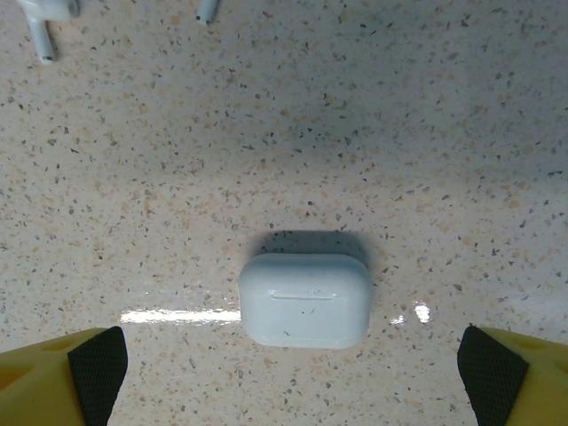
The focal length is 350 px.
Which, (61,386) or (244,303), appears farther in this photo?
(244,303)

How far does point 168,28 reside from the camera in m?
0.151

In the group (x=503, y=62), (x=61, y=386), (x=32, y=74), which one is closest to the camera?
(x=61, y=386)

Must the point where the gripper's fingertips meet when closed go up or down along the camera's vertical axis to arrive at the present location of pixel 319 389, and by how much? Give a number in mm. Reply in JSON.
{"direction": "down", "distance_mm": 56}

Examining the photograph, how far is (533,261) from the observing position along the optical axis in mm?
156

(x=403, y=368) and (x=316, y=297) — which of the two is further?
(x=403, y=368)

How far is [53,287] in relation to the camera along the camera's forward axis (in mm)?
184

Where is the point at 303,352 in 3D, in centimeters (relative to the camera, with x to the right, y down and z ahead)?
(0.9, 7.0, 17.7)

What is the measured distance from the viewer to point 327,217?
16.1 centimetres

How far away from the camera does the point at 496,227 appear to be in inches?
6.09

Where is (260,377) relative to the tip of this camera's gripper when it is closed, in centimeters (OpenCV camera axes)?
(-1.4, 5.1, 9.0)

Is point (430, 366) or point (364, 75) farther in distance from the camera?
point (430, 366)

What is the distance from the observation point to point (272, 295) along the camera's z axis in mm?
151

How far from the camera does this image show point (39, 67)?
0.160 metres

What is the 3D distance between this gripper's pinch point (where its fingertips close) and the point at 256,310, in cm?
6.1

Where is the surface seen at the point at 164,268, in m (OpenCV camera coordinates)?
(-0.061, 0.026, 0.175)

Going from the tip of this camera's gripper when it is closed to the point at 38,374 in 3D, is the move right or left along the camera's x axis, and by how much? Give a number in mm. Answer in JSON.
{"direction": "left", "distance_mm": 49}

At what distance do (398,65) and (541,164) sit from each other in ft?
0.245

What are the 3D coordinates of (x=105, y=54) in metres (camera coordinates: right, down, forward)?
(-0.081, -0.073, 0.156)

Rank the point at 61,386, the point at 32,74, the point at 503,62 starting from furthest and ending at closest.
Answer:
1. the point at 32,74
2. the point at 503,62
3. the point at 61,386

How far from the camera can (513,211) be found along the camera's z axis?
0.153 meters

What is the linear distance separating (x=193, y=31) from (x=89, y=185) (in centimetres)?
8.9

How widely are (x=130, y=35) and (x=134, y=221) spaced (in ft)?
0.279

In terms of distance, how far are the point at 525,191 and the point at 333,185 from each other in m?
0.084

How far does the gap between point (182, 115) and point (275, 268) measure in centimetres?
8.1

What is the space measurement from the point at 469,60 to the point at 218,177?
0.118 meters

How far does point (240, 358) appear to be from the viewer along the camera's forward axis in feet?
0.596
